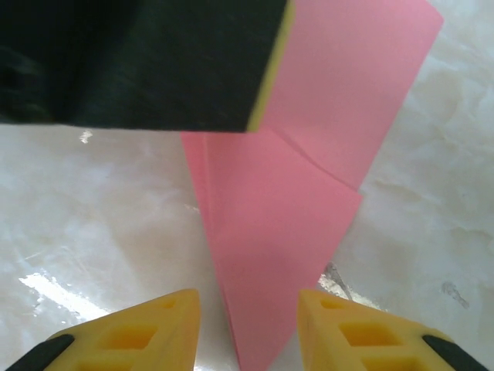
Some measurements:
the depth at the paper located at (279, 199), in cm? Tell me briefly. It's roughly 12.5 cm from the lens.
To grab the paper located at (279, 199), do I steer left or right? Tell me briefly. Pretty sure it's right.
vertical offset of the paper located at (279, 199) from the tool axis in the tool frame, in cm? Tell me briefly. Go 1.4 cm up.
